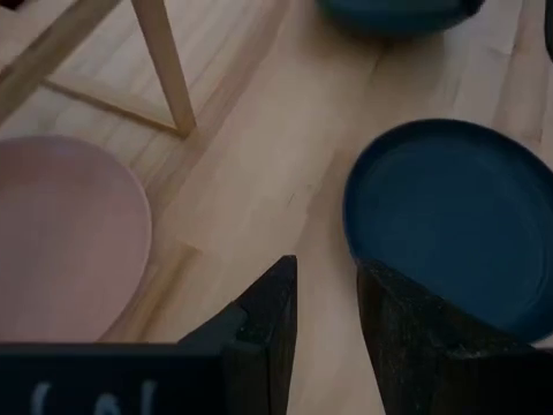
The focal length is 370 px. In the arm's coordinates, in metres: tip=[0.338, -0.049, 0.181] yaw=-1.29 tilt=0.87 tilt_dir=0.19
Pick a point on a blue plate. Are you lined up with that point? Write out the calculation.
Blue plate: at (463, 214)
Spot straight below the gripper: (288, 364)
Error right in the picture ≈ 0.149 m
Error up in the picture ≈ 0.119 m
Picture right, in the arm's axes = (cos(yaw), sin(yaw)) = (cos(-1.29), sin(-1.29)) = (0.277, -0.961)
Picture up, in the arm's axes = (-sin(yaw), cos(yaw)) = (0.961, 0.277)
Move = error right × picture right + error up × picture up = 0.149 × (0.277, -0.961) + 0.119 × (0.961, 0.277) = (0.156, -0.110) m
Goal = tip + move = (0.338, -0.049) + (0.156, -0.110) = (0.494, -0.159) m
Length of the move = √(0.156² + (-0.110)²) = 0.191 m
Lined up (within 0.02 m)? 0.191 ≥ 0.02, so no
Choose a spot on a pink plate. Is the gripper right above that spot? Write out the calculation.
Pink plate: at (38, 213)
Spot straight below the gripper: (288, 364)
Error right in the picture ≈ -0.206 m
Error up in the picture ≈ 0.112 m
Picture right, in the arm's axes = (cos(yaw), sin(yaw)) = (cos(-1.29), sin(-1.29)) = (0.277, -0.961)
Picture up, in the arm's axes = (-sin(yaw), cos(yaw)) = (0.961, 0.277)
Move = error right × picture right + error up × picture up = -0.206 × (0.277, -0.961) + 0.112 × (0.961, 0.277) = (0.051, 0.229) m
Goal = tip + move = (0.338, -0.049) + (0.051, 0.229) = (0.389, 0.180) m
Length of the move = √(0.051² + 0.229²) = 0.235 m
Lined up (within 0.02 m)? 0.235 ≥ 0.02, so no
